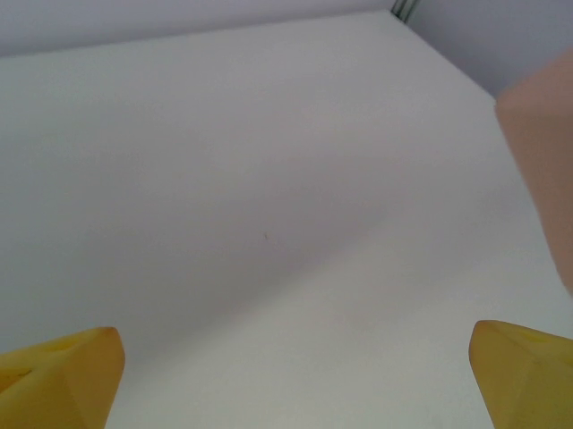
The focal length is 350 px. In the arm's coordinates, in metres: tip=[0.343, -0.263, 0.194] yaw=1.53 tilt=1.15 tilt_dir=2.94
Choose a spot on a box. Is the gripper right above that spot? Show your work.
Box: pixel (542, 152)
Spot straight below the gripper: (199, 426)
Offset right in the image ≈ 0.045 m
Offset up in the image ≈ 0.034 m
Image right, in the arm's axes = (cos(yaw), sin(yaw)) = (cos(1.53), sin(1.53)) = (0.041, 0.999)
Image up, in the arm's axes = (-sin(yaw), cos(yaw)) = (-0.999, 0.041)
Move = offset right × image right + offset up × image up = 0.045 × (0.041, 0.999) + 0.034 × (-0.999, 0.041) = (-0.032, 0.046) m
Target = tip + move = (0.343, -0.263) + (-0.032, 0.046) = (0.311, -0.217) m
Distance to move = √((-0.032)² + 0.046²) = 0.056 m
Lined up (within 0.02 m)? 0.056 ≥ 0.02, so no
